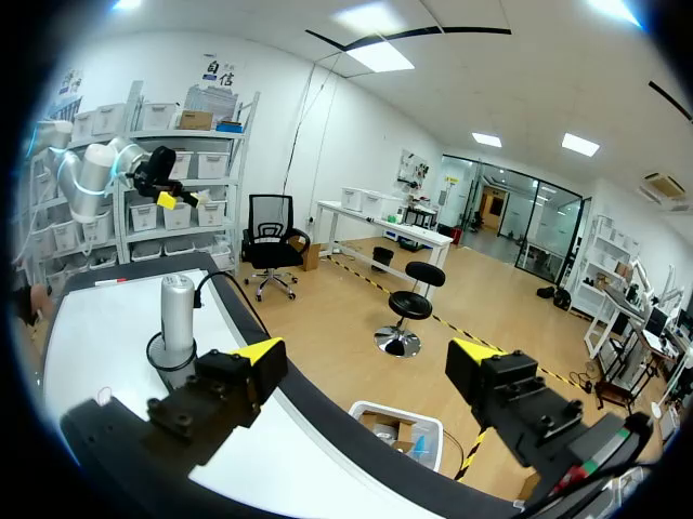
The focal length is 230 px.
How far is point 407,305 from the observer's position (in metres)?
1.490

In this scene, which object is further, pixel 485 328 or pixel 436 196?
pixel 436 196

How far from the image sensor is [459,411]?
1083 mm

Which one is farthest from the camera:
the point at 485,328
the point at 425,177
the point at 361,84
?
the point at 425,177

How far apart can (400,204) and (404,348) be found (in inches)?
59.74

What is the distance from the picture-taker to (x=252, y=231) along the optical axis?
1.814 metres

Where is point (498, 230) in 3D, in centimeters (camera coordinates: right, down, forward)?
(339.4, -72.7, 491.9)

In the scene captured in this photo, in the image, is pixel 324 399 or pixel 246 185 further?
pixel 246 185

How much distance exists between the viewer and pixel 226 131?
4.783ft

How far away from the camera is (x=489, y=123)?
3060mm

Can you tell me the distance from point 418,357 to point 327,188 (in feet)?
8.124

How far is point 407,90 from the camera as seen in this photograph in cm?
275.5

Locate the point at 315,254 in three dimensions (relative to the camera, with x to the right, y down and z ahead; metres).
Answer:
(-0.525, -0.062, 2.545)

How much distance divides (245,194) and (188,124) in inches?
41.24

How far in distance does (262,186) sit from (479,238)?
197.73 inches

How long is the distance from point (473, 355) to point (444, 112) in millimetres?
4411

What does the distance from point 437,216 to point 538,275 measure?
3.029 metres

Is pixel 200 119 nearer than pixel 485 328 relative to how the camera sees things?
Yes

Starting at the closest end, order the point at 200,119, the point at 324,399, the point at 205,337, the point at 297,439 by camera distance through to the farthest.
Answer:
1. the point at 297,439
2. the point at 324,399
3. the point at 205,337
4. the point at 200,119

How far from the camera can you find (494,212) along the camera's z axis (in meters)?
4.969

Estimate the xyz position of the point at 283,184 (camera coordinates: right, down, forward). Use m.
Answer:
(-0.952, -0.914, 2.529)

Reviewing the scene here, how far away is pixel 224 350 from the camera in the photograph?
359 millimetres

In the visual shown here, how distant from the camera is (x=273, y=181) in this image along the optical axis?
241.8 centimetres
